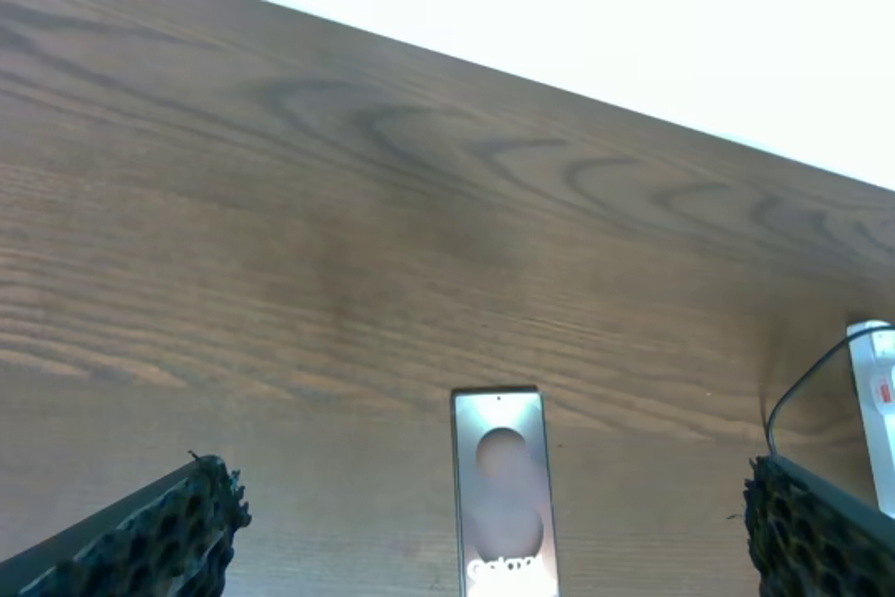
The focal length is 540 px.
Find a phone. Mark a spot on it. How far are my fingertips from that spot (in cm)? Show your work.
Where the fingertips would meet: at (476, 489), depth ≈ 9.5 cm
Phone: at (504, 513), depth ≈ 41.8 cm
Forward = object depth - fingertip depth = 41.8 - 9.5 = 32.3 cm
Right of the fingertips ≈ 1.9 cm
Down from the fingertips ≈ 13.3 cm
Distance = √(forward² + right² + down²) = √(32.3² + 1.9² + 13.3²) = 35.0 cm
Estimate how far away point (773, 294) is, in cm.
58.3
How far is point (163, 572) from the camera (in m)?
0.080
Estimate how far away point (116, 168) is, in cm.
39.9
